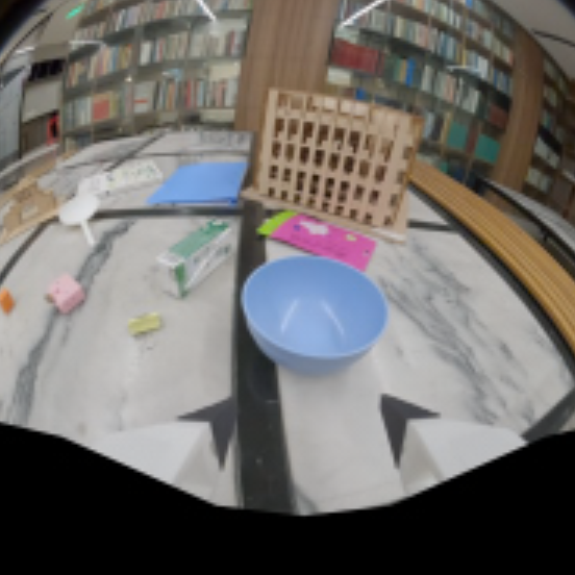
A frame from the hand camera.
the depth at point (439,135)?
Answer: Roughly 2.11 m from the viewpoint.
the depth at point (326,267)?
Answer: Roughly 0.33 m from the viewpoint.
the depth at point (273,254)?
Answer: Roughly 0.46 m from the viewpoint.
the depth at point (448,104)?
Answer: Roughly 1.94 m from the viewpoint.
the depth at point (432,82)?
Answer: Roughly 1.75 m from the viewpoint.
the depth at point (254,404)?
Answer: Roughly 0.25 m from the viewpoint.
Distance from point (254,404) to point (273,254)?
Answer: Estimated: 0.27 m.
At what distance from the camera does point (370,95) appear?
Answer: 1.97 m.
